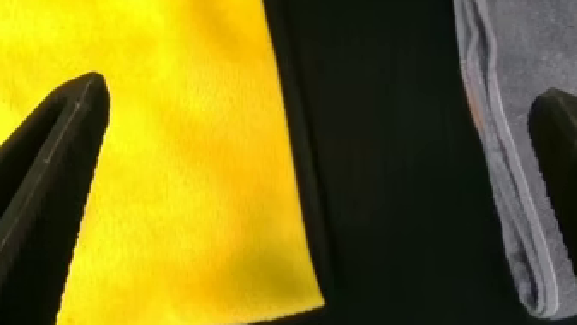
> Could you tell me how far apart the spot at pixel (300, 94) and the spot at pixel (77, 317) really are, in cm? A rough figure will do. Answer in JSON.
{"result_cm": 13}
> distance from the spot at pixel (185, 242) to the spot at pixel (324, 248), in cm? A rough figure will do. Answer in JSON.
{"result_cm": 6}
> How far off is the spot at pixel (238, 171) from the spot at pixel (57, 62), in cm? A rough figure will do. Answer in JSON.
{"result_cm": 9}
> So how far away from us is the spot at pixel (324, 248) in this picture, in cm? A rough figure will do. Answer in JSON.
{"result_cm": 24}
> how far away is the spot at pixel (454, 129) from the camera in this shot
[cm] A rough figure will do. Answer in JSON.
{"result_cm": 25}
> How far does the camera sit from the spot at pixel (300, 94), in cm? A rough figure will do. Answer in JSON.
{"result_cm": 24}
> How far from the camera would you say the spot at pixel (185, 242) is, in cm? A rough figure will do. Answer in JSON.
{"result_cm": 23}
> Is the camera more than 15 cm away from the spot at pixel (57, 62)? Answer in JSON.
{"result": true}
